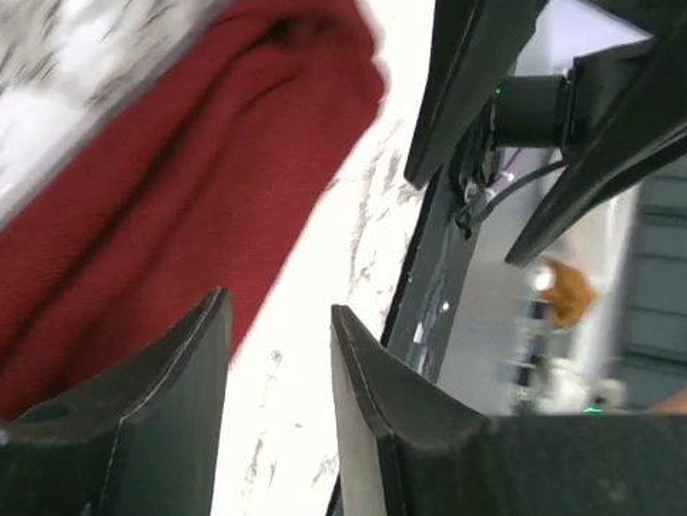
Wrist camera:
Of the spot at pixel (233, 19) and the spot at pixel (47, 84), the camera is farther from the spot at pixel (233, 19).
With the spot at pixel (0, 103) set to zero depth, the spot at pixel (284, 158) sits at 7 cm.
The spot at pixel (379, 12) lies at roughly 30 cm from the camera.
